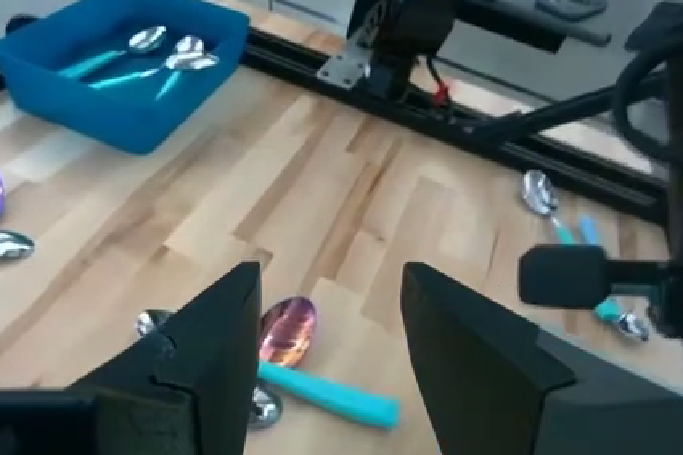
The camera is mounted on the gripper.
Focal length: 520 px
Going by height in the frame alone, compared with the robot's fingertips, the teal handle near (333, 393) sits lower.
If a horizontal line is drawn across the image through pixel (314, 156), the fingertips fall below it.
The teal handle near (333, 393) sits 278 millimeters from the gripper's fingertips.
